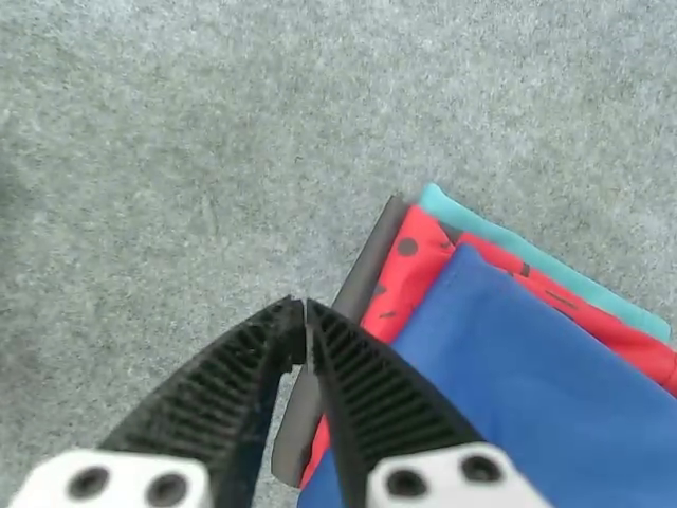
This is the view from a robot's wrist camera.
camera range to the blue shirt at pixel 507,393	20 cm
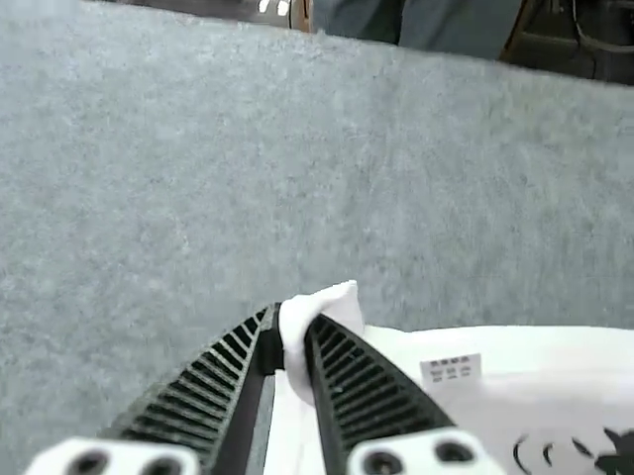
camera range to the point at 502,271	27 cm
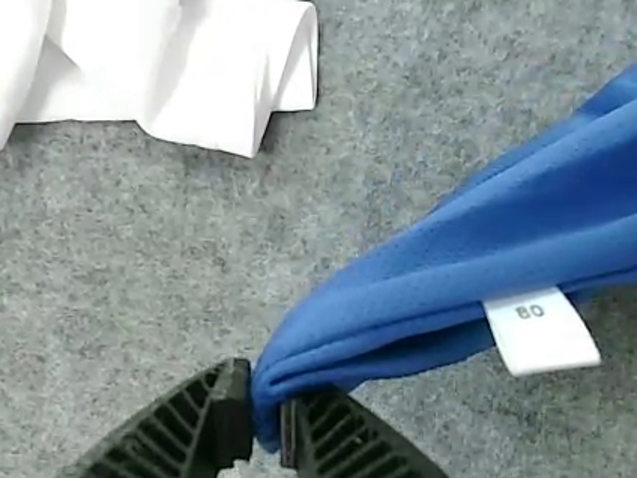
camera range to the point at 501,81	19 cm
